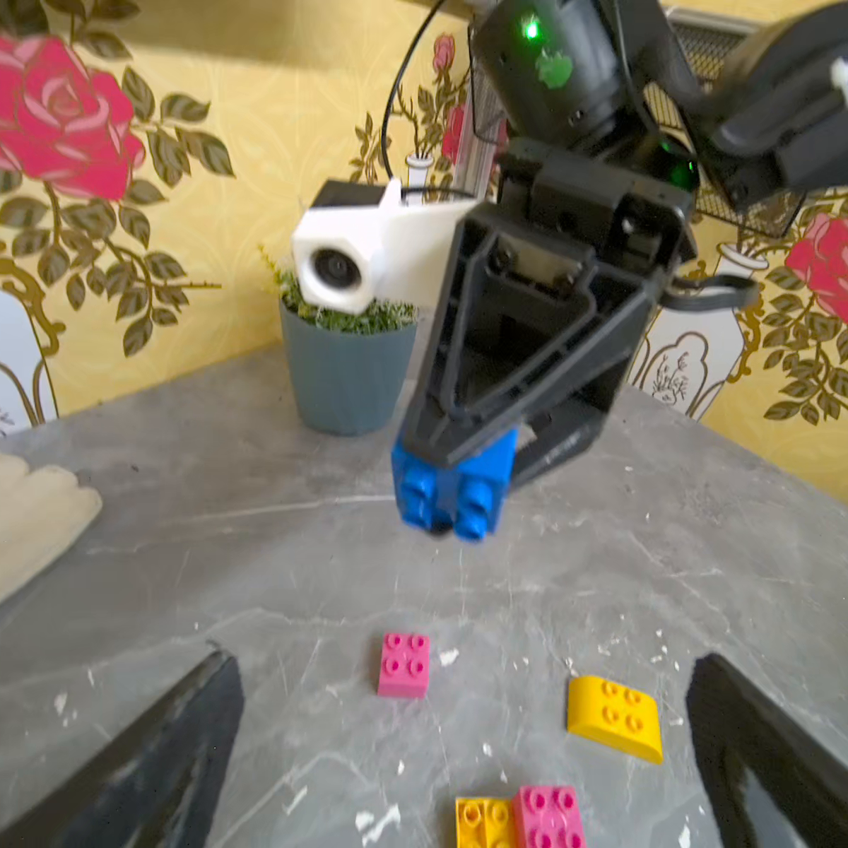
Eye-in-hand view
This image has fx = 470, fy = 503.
1. Robot: what's my move to the yellow brick @ column 610, row 714 in my own frame, on all axes in meters?
Right: 0.101 m / down: 0.217 m / forward: 0.130 m.
2. Which direction, left or right, aligns the end effector with the pink brick @ column 403, row 678?
Left.
3. Which side of the fingers is the blue lego brick @ column 441, row 496 on, and how far over in meters?
Left: 0.005 m.
